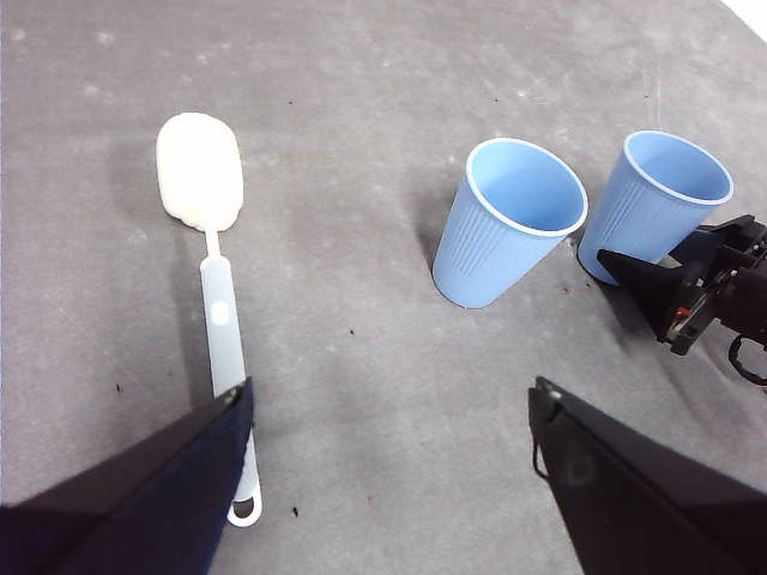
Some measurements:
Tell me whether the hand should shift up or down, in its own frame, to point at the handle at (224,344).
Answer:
Down
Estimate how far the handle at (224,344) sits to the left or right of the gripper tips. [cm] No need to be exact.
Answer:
Left 10 cm
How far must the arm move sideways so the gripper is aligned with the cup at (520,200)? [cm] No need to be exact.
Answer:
Right 9 cm
